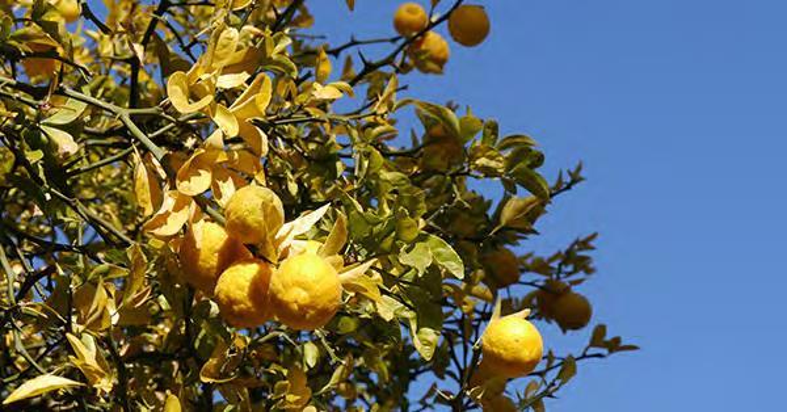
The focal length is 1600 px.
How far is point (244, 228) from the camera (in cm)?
79.3
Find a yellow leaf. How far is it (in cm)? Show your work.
Location: (146, 188)
Edges: (138, 156), (151, 214)
Span in pixels = √((151 − 138)² + (214 − 156)²) = 59 px
True span ≈ 3.2 cm
Depth = focal length × true span ÷ span in pixels = 1600 × 3.2 ÷ 59 = 86.8 cm
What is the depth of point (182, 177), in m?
0.84
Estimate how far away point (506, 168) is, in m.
1.11
